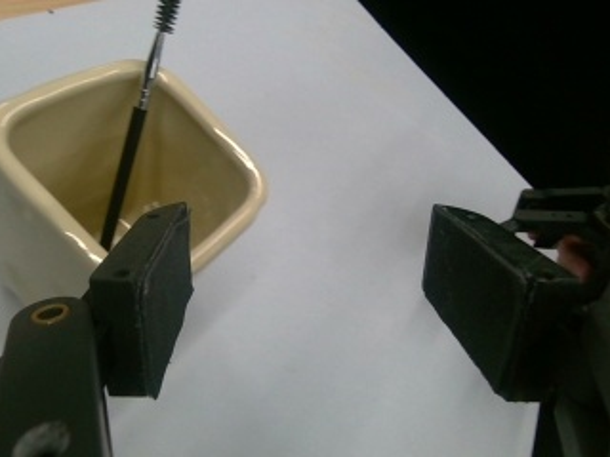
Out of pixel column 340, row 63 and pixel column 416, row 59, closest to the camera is pixel column 340, row 63.
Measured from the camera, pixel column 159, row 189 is 21.6 cm away.
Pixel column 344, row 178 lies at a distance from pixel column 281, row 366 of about 18.3 cm.
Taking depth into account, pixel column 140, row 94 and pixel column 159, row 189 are 6.3 cm apart.
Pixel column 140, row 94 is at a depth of 16.5 cm.
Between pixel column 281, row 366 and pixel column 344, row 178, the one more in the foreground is pixel column 281, row 366.
